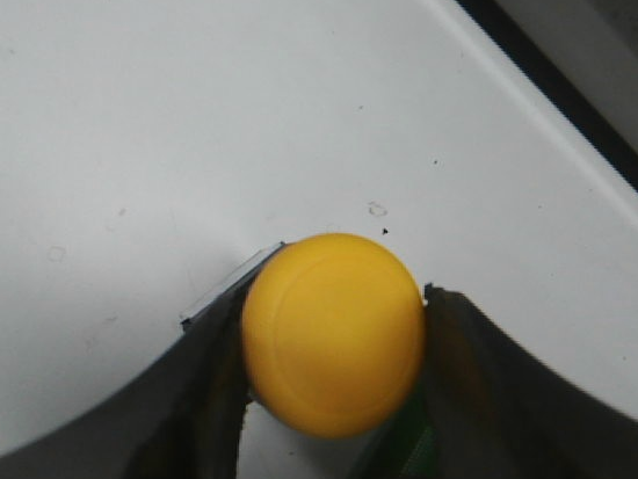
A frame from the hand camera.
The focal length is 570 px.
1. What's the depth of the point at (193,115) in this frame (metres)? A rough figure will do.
It's about 0.23 m away.
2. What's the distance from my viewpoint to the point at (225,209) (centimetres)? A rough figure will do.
Maybe 23 cm.
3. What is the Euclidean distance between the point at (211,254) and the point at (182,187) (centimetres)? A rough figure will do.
Straight line: 3 cm.
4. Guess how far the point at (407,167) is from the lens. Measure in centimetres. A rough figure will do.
It's 26 cm away.
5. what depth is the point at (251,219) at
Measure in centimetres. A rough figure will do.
That's 23 cm.
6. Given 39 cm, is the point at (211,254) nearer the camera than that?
yep
